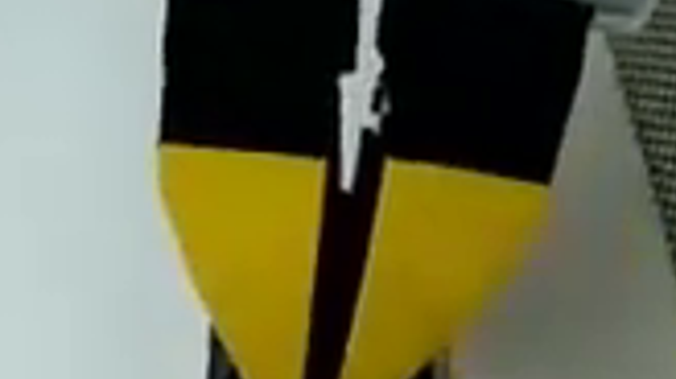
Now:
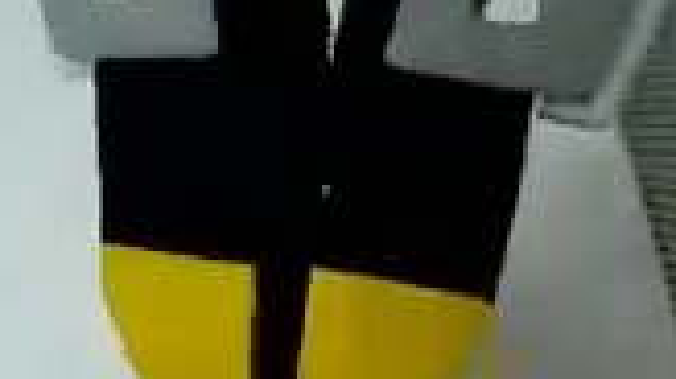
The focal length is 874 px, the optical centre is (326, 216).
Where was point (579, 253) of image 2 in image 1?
[572, 179]
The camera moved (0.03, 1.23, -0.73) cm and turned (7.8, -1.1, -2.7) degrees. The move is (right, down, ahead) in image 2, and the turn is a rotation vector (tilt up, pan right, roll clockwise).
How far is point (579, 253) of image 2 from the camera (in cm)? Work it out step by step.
Match in image 1: (572, 179)
Lens distortion: too large to triangulate
Depth by eye ≈ 20.6 cm
